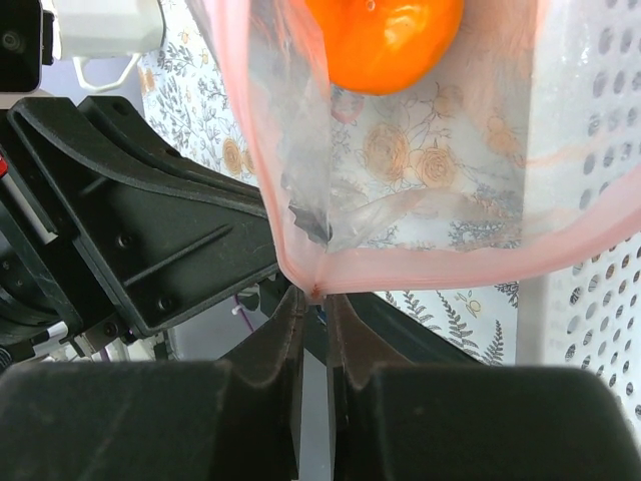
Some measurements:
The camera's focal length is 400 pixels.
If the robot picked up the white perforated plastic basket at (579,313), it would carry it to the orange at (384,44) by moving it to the left in the frame.
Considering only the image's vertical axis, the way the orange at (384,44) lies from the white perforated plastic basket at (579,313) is up.
